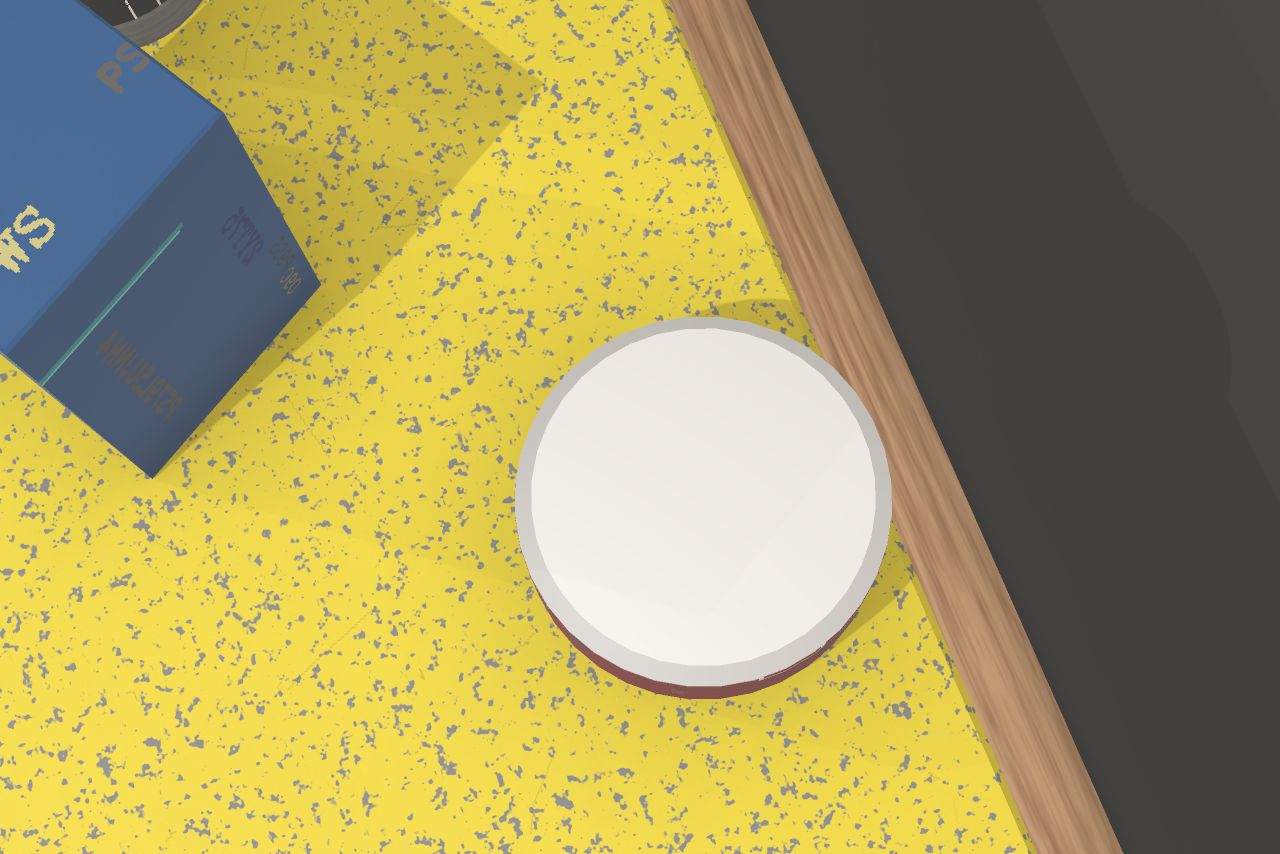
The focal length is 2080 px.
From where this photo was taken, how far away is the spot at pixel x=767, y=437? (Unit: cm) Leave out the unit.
46.8
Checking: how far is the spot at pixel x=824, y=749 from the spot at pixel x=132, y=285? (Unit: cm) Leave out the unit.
19.0
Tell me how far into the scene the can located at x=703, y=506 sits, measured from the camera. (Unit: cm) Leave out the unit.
46.4
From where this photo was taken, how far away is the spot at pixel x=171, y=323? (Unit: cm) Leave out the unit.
45.2
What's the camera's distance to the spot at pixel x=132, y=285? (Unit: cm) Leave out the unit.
42.3
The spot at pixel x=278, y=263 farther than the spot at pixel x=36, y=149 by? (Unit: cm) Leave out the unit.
7.7
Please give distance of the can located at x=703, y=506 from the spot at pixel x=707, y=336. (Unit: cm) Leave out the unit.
3.9
